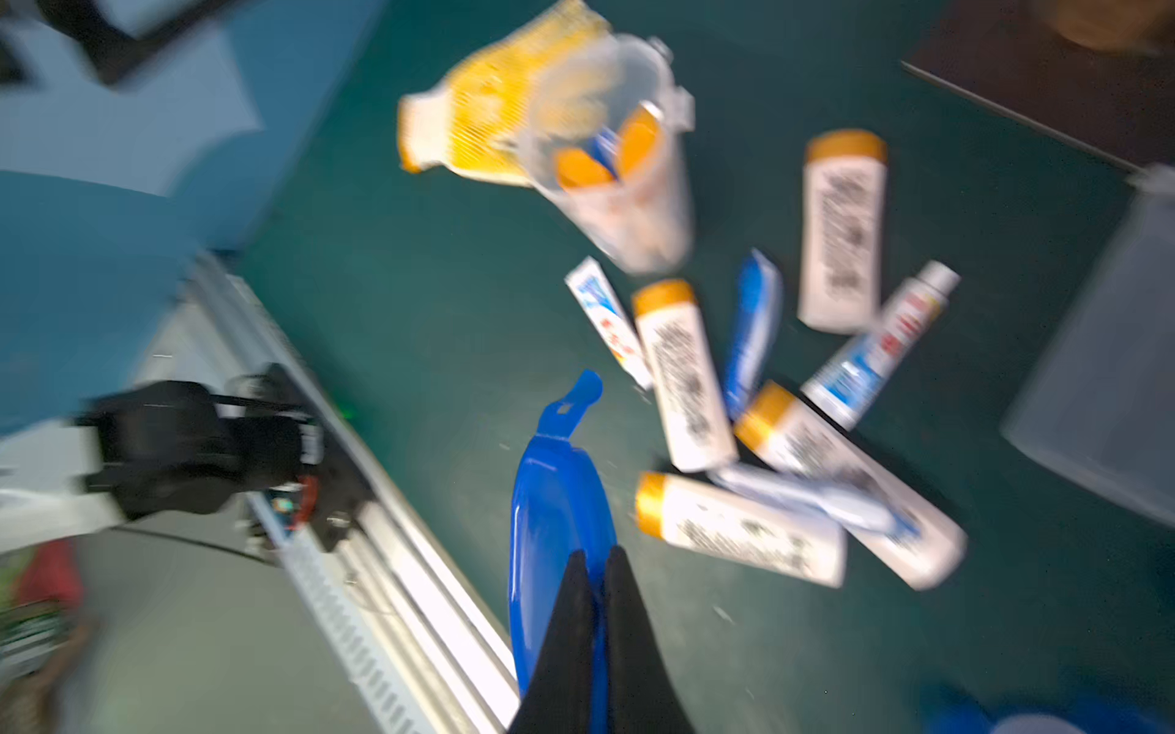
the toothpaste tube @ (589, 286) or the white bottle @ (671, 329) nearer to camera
The white bottle

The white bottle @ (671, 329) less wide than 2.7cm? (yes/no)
No

